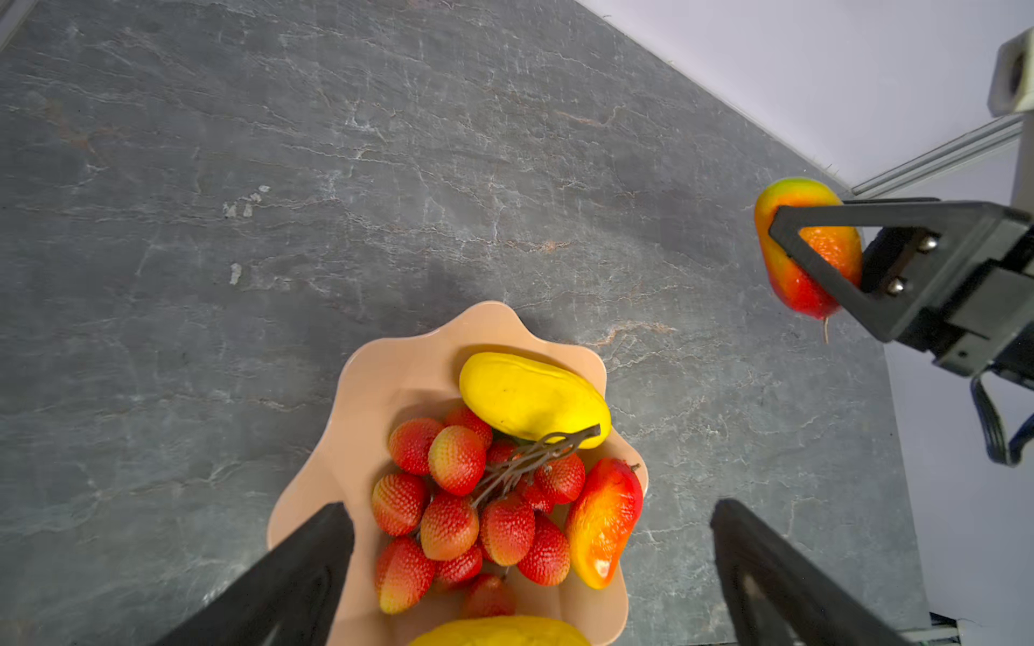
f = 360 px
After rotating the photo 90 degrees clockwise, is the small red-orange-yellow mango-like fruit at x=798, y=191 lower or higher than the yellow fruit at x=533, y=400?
lower
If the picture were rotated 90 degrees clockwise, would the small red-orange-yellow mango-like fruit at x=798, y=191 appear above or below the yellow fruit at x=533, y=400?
below
